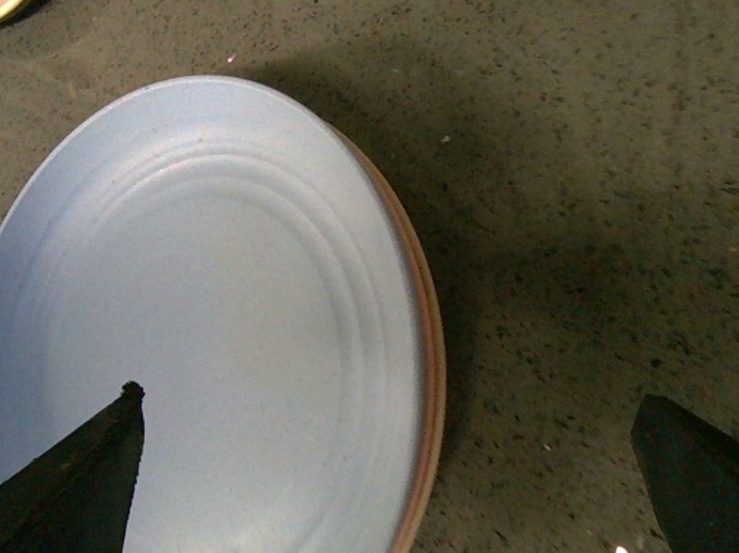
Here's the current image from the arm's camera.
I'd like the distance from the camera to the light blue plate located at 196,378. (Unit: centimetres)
21.9 centimetres.
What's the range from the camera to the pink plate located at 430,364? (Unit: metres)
0.165 metres.
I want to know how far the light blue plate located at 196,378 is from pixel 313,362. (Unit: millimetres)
52 millimetres.
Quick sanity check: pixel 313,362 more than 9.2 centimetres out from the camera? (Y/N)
Y.
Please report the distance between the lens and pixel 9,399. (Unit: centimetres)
24.7 centimetres.
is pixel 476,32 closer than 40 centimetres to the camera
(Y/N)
Y.
